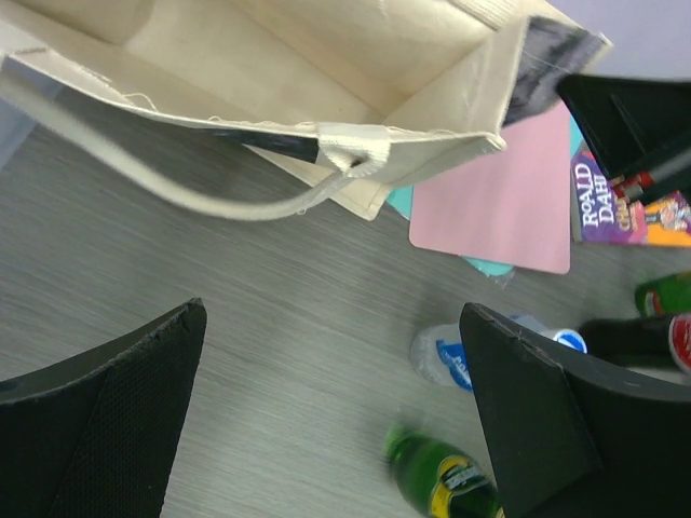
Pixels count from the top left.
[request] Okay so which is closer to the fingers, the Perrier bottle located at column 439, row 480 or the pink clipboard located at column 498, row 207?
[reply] Perrier bottle
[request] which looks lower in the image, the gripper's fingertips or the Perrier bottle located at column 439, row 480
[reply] The Perrier bottle located at column 439, row 480
